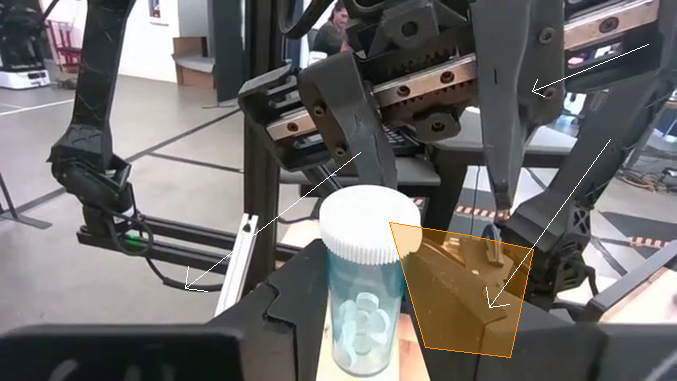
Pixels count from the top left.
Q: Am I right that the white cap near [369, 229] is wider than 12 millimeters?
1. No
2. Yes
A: 2
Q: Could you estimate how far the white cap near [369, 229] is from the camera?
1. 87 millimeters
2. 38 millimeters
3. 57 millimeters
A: 1
